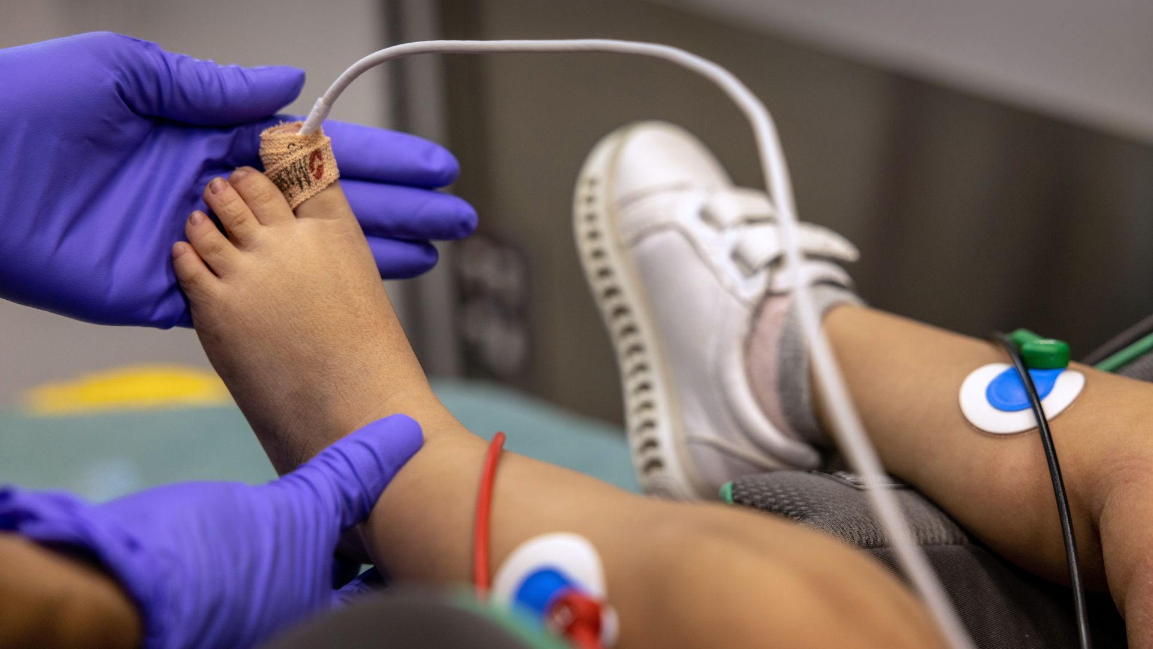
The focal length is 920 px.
longest dimension the white sneaker
Tell me briefly.
Looks like 140 mm.
